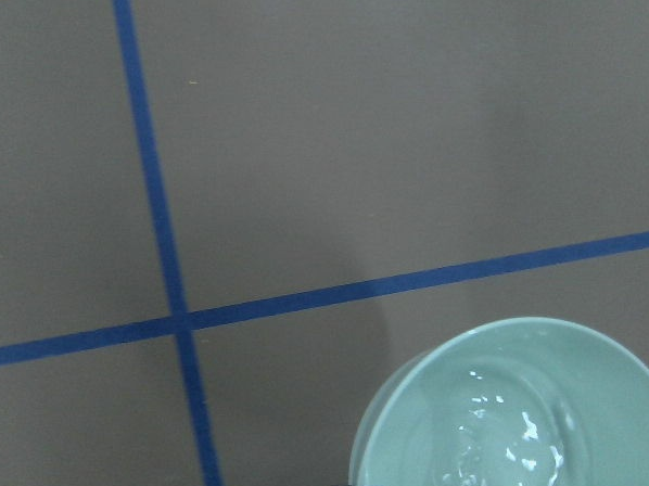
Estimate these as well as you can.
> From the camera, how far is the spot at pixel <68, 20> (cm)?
Approximately 28.8 centimetres
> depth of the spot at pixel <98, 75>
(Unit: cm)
Approximately 28.7 centimetres
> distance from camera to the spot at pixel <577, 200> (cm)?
Approximately 31.1 centimetres
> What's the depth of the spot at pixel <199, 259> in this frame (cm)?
Approximately 28.5 centimetres
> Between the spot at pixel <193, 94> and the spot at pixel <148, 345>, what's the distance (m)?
Approximately 0.145 metres
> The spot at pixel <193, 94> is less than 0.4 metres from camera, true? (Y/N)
Y
